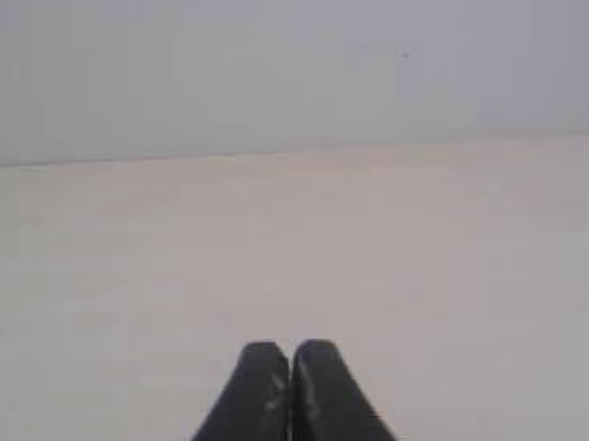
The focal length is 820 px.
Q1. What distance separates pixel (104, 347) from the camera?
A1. Somewhere near 0.480 m.

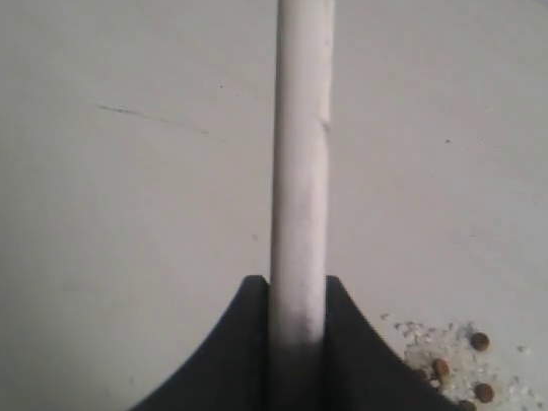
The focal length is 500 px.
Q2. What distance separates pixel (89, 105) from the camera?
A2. Somewhere near 0.296 m.

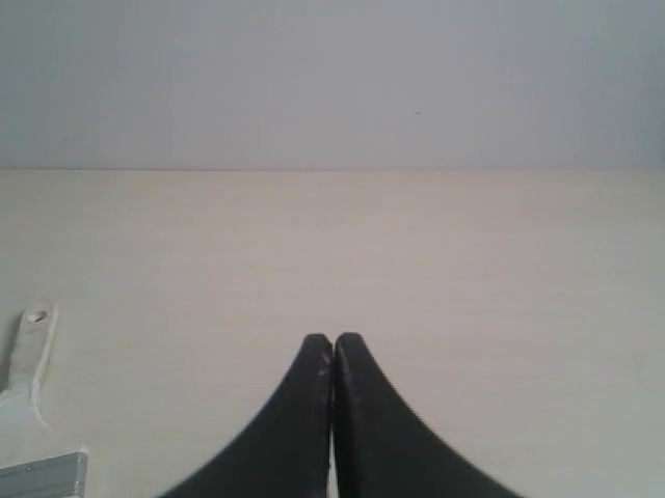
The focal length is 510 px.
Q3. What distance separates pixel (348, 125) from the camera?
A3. Somewhere near 0.646 m.

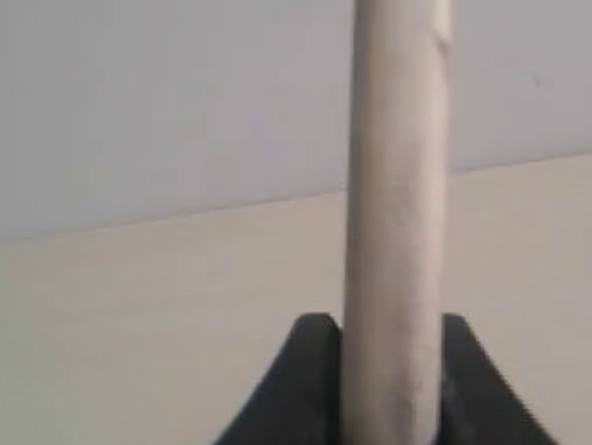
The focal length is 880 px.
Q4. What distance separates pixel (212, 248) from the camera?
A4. Somewhere near 0.487 m.

